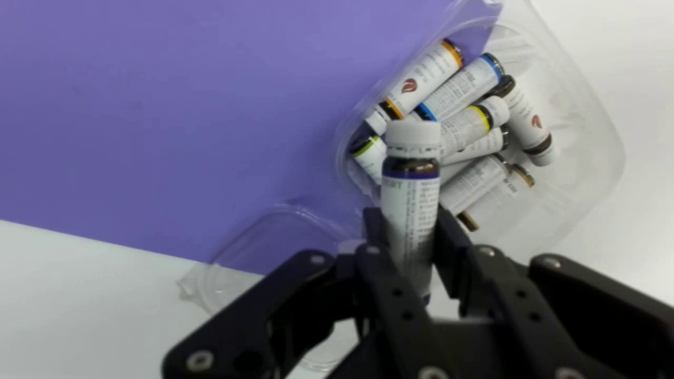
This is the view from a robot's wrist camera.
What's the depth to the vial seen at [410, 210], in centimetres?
15.4 cm.
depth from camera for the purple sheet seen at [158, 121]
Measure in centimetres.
27.4 cm.
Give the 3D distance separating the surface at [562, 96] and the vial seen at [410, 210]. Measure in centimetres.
23.0 cm.
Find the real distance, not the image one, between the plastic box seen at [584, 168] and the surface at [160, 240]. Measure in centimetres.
36.1 cm.
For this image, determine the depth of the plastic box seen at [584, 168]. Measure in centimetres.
33.6 cm.
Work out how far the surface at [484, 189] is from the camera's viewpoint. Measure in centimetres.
30.2 cm.
